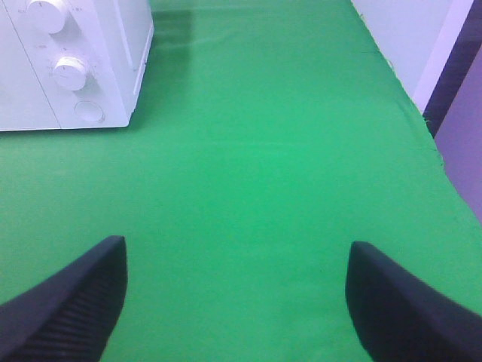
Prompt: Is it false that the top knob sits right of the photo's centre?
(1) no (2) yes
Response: (2)

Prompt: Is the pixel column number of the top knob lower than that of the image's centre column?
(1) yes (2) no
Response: (1)

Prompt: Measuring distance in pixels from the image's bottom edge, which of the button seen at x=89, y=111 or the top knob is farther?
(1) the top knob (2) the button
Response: (1)

